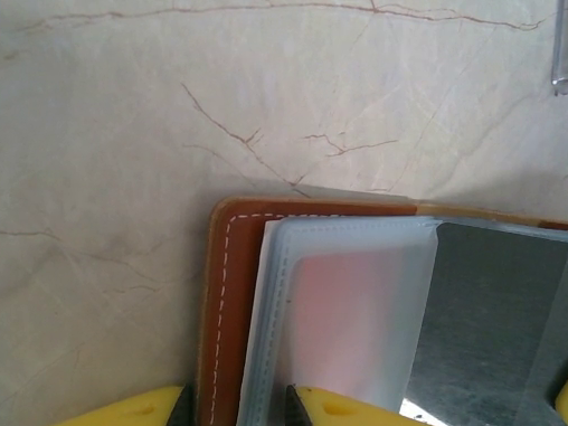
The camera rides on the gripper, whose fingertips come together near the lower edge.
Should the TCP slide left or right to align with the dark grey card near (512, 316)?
right
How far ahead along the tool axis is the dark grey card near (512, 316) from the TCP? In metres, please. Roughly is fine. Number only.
0.02
